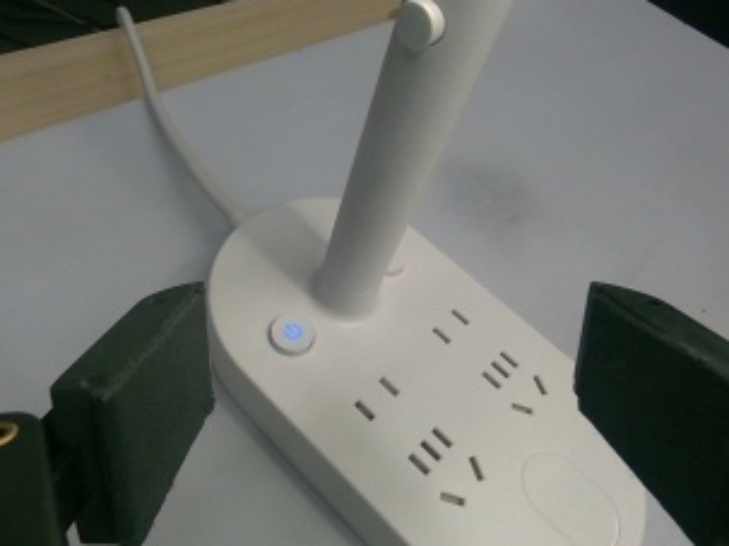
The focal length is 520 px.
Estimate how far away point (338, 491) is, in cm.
16.6
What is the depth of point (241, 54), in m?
0.348
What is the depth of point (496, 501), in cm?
16.3
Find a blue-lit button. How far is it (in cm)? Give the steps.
Pixel: (292, 333)
Edges: (276, 320), (306, 351)
Apparent size = sqrt((306 - 276)**2 + (351 - 320)**2) = 43 px
Real size ~ 1.5 cm
Depth = focal length * real size / apparent size = 520 * 1.5 / 43 = 18.1 cm
